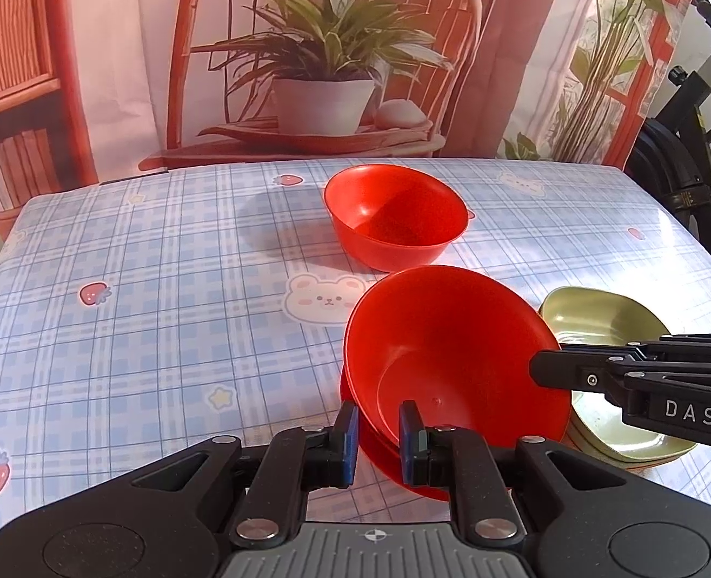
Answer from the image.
Depth reading at the spot at x=397, y=358 in centimeters? -> 19.7 cm
What's the camera depth reading for the spot at x=617, y=577 in centimeters? -> 3.8 cm
From where the camera stands, is the spot at x=516, y=11 or the spot at x=101, y=318 closer? -> The spot at x=101, y=318
Looking at this photo, what's the depth of the spot at x=223, y=30 in centimeters? -> 36.4 cm
Work out how far the spot at x=158, y=75 is from the camera's viewpoint. Measure in centimeters. -> 37.8 cm
